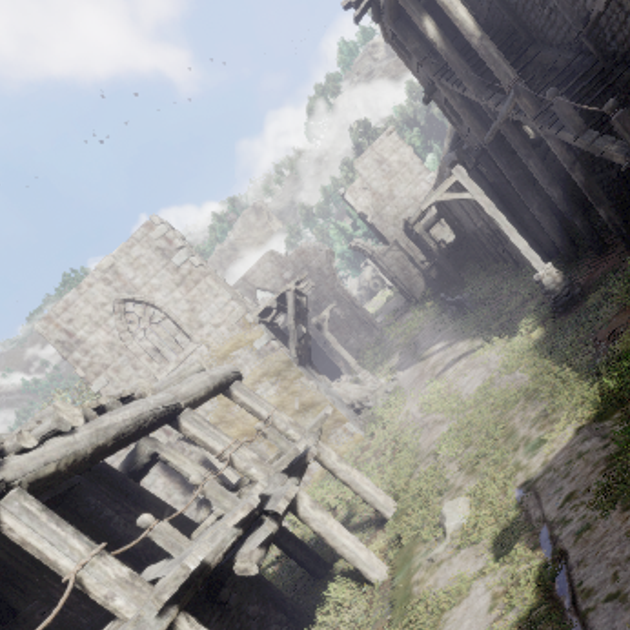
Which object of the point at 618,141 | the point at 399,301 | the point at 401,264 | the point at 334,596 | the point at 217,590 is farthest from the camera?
the point at 399,301

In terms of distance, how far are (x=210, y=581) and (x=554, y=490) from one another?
4.91 metres

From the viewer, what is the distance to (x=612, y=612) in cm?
436

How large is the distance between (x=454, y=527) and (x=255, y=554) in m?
2.92

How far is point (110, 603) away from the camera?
19.8 ft

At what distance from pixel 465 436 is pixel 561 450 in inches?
161

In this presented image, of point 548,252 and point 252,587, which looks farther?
point 548,252

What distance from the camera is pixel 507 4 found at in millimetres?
17296

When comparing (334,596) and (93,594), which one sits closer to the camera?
(93,594)

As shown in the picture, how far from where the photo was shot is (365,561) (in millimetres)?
9870

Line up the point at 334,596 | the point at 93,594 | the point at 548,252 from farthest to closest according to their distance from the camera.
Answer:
the point at 548,252, the point at 334,596, the point at 93,594

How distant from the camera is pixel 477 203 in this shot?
15.6m

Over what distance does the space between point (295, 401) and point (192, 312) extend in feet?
16.5

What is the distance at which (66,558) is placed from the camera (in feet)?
20.0

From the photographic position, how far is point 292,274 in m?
46.7

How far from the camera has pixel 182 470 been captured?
1322 centimetres

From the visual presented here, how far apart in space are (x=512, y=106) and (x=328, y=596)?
42.9ft

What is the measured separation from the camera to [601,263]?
1616 cm

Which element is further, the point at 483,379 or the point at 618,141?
the point at 483,379

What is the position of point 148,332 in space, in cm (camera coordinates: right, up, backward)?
(-745, -102, -2858)

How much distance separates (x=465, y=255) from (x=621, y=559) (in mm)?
39749

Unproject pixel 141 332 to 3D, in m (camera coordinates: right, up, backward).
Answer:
(-7.78, -1.02, -28.61)

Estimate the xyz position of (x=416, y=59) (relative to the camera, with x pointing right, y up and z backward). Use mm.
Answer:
(3500, 8319, -20197)
